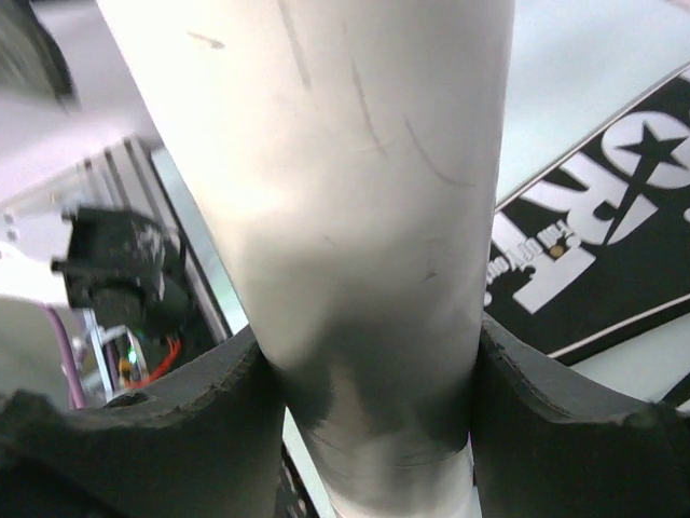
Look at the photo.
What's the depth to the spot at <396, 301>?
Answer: 3.0 in from the camera.
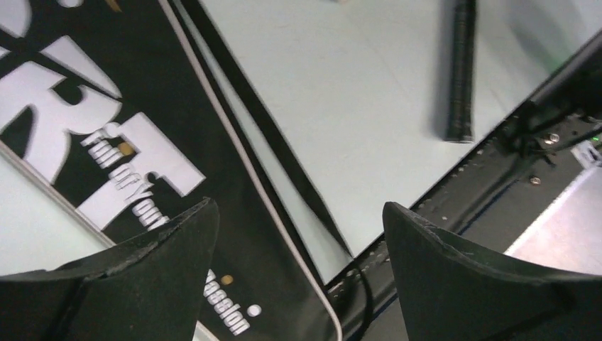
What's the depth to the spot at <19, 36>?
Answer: 10.0 in from the camera.
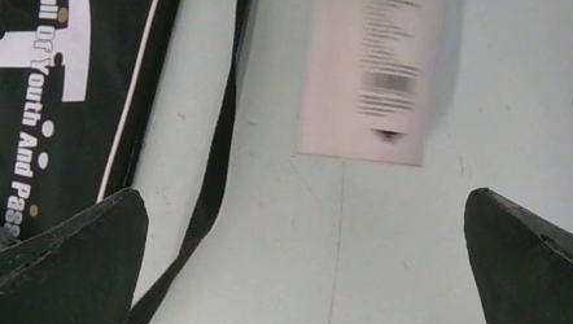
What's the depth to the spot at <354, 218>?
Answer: 12.6 in from the camera.
